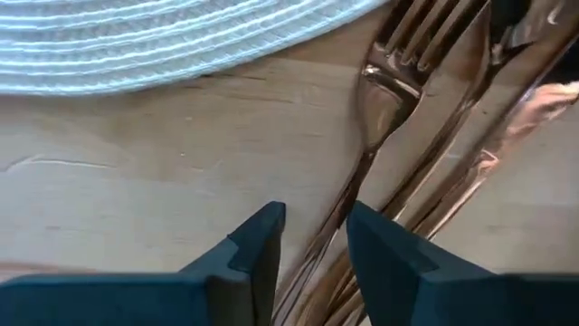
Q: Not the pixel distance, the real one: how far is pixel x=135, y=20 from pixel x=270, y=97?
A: 42 millimeters
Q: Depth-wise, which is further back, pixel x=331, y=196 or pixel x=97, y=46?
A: Pixel x=331, y=196
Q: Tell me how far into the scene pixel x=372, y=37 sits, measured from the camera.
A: 85 millimeters
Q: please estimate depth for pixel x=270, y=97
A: 90 millimeters
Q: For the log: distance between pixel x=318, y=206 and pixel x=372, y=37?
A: 59 millimeters
